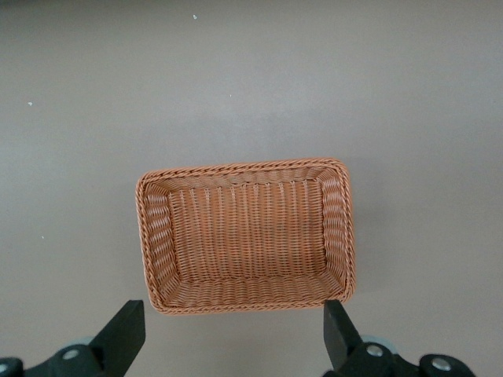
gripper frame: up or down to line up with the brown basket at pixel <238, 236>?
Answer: down
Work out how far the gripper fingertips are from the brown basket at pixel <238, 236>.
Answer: about 38.4 centimeters
